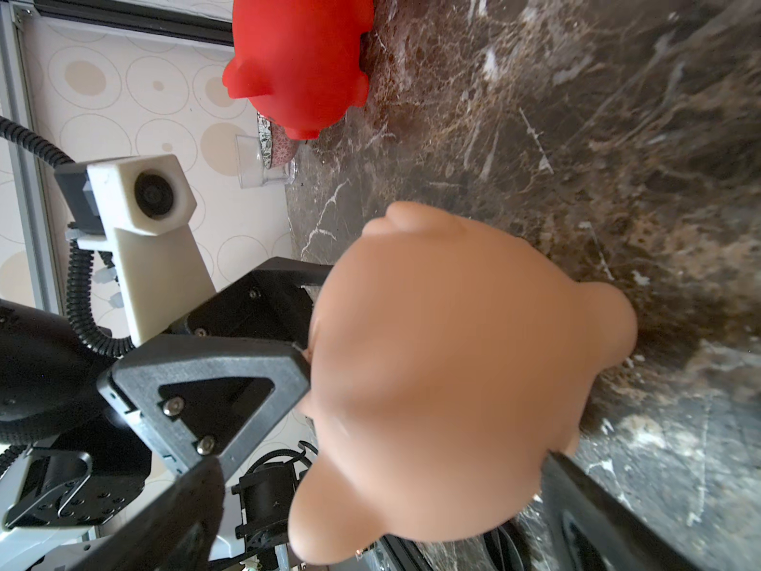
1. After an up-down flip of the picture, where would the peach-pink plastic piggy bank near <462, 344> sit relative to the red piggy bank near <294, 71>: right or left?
right
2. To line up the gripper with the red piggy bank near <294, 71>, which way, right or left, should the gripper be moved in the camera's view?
left
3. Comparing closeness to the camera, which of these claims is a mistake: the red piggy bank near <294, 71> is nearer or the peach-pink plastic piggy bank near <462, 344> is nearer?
the red piggy bank is nearer
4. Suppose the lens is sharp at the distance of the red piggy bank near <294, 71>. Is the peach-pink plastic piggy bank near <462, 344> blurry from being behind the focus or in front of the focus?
in front of the focus
